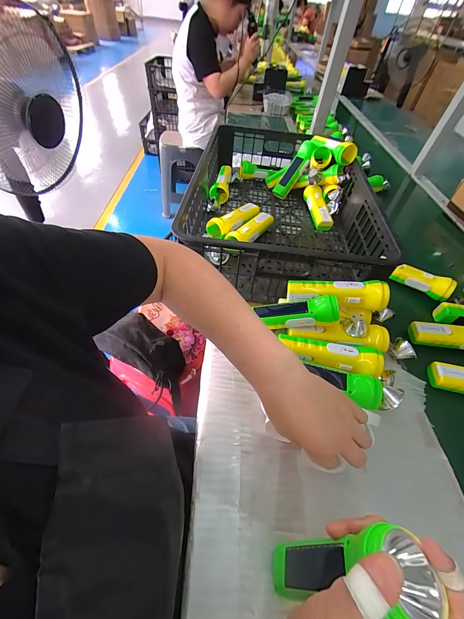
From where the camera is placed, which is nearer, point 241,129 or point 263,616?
point 263,616

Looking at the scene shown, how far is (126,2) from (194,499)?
251.0 cm

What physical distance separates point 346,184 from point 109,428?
68.3 cm

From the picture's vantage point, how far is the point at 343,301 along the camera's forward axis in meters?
0.421

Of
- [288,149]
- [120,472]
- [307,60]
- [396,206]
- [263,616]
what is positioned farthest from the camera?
[307,60]

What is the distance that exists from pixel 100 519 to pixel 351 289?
40.7cm

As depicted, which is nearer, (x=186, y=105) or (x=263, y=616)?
(x=263, y=616)

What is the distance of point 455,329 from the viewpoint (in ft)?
1.420

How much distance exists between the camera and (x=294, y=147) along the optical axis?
2.290 ft

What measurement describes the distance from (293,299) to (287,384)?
0.704 ft

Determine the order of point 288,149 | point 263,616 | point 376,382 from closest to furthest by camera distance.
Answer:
point 263,616 → point 376,382 → point 288,149

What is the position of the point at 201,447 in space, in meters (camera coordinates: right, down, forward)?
(-0.041, 0.186, 0.342)

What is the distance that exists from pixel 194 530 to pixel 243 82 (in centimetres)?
145.6

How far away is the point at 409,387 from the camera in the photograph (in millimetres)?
394

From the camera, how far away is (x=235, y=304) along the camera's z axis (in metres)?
0.287

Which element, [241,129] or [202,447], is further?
[241,129]

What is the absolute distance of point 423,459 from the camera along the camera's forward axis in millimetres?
329

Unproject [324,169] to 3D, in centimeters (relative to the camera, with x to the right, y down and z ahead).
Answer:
(22.9, -34.8, 63.3)

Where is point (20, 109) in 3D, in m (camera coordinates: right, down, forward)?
(-0.454, -0.431, 0.547)

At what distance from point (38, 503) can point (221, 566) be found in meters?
0.234

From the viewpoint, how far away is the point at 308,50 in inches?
54.18

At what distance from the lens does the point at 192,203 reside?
0.499m

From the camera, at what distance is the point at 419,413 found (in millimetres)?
372
